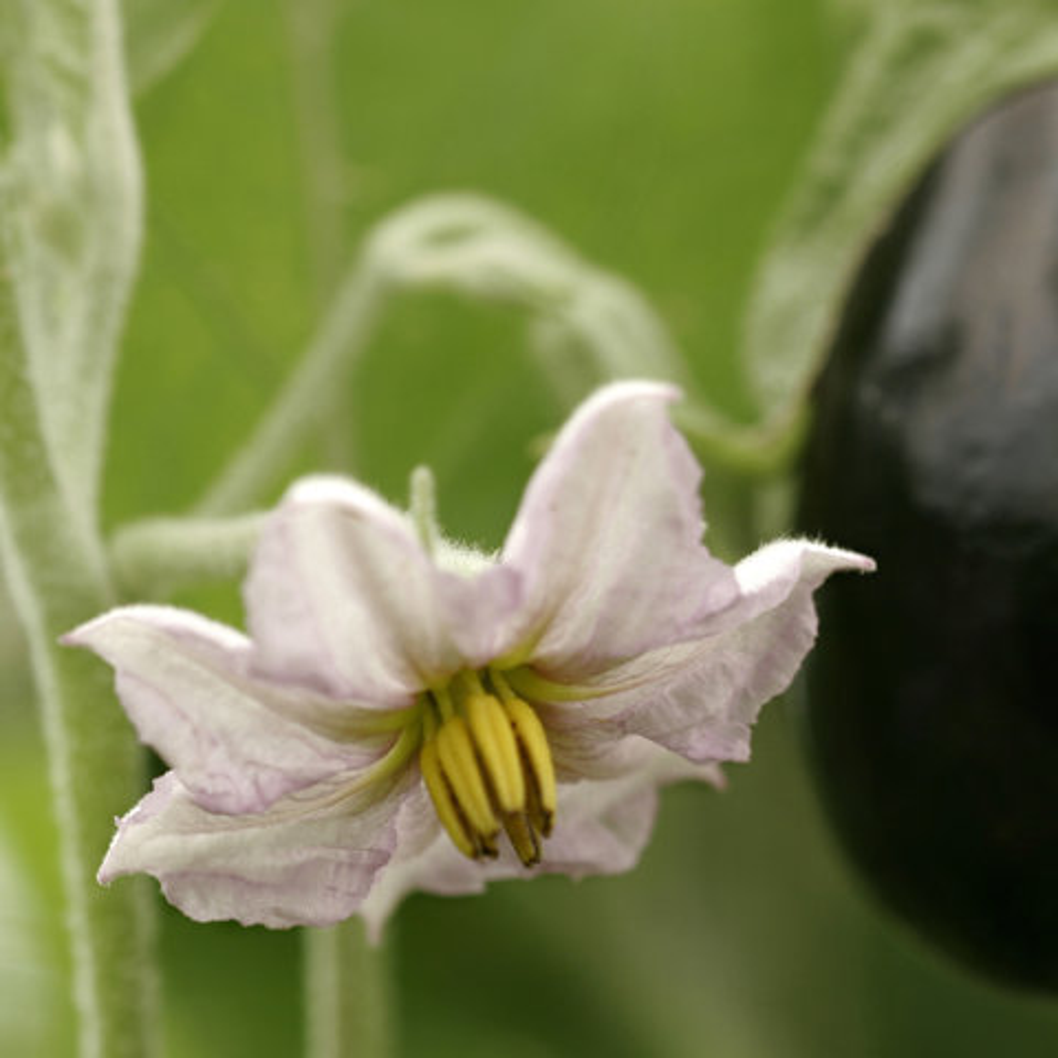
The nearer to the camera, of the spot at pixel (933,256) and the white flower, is the white flower.
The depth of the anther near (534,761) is 23 cm.
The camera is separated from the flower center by 22 cm.
